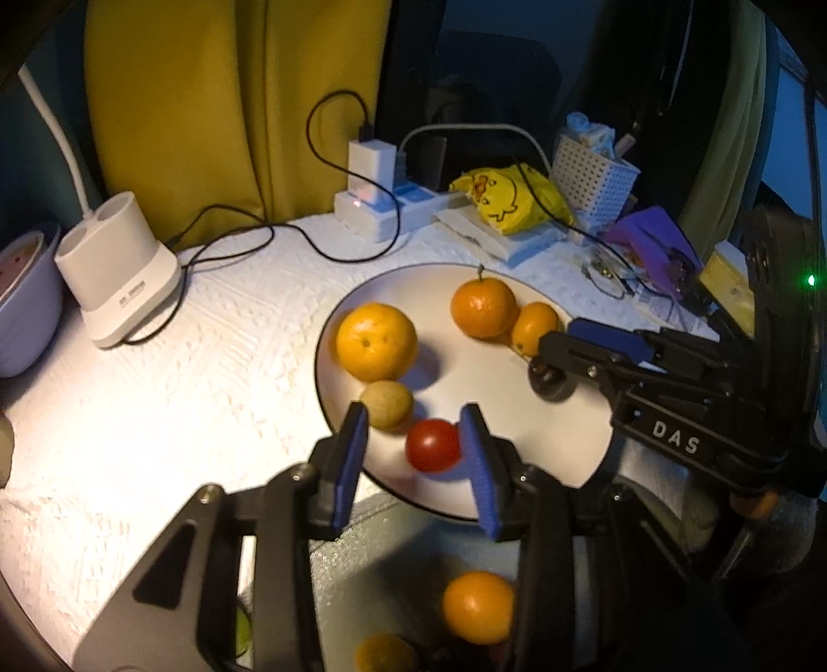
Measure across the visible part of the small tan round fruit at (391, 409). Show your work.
Physical size: about 2.4 cm
Endpoints: (380, 381), (398, 427)
Apparent size = sqrt((398 - 380)^2 + (427 - 381)^2) = 49 px
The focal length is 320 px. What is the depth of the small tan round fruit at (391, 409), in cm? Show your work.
Depth = focal length * physical size / apparent size = 320 * 2.4 / 49 = 15.7 cm
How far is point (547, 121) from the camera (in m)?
0.47
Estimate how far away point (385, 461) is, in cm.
14.0
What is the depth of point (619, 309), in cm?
27.6
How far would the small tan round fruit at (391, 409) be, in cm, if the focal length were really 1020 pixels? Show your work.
Depth = focal length * physical size / apparent size = 1020 * 2.4 / 49 = 50.0 cm
